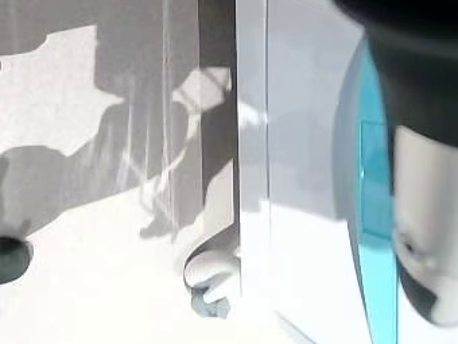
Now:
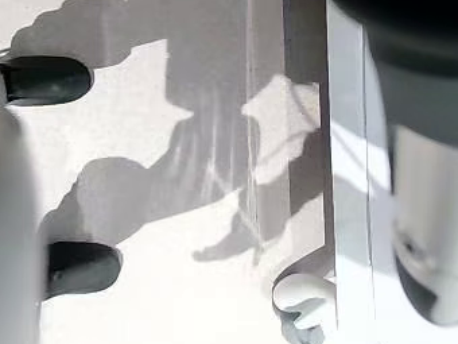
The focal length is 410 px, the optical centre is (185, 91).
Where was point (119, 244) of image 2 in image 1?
[30, 235]
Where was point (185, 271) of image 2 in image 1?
[99, 255]
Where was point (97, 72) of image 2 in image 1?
[4, 59]
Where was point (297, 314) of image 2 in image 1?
[205, 289]
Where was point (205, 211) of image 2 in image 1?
[120, 198]
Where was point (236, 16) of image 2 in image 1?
[151, 6]
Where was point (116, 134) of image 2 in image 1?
[26, 124]
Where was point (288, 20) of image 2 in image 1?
[201, 13]
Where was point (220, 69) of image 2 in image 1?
[135, 59]
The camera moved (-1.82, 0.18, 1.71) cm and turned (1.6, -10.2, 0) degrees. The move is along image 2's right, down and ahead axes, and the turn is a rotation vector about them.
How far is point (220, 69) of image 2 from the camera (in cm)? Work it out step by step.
In image 1: (135, 59)
Lens distortion: small
Without the rotation = (135, 59) rotated by (-1.6, 10.2, 0) degrees = (208, 71)
Shift in x = 208 - 220 = -12 px
Pixels from centre = 208 - 185 = 23 px
Depth = (focal length * move right - pixels from centre * move ahead) / shift = (410 * (-1.82) - 23 * 1.71) / (-12) = (-746.2 - 39.33) / (-12) = -785.53 / (-12) = 65.5 cm
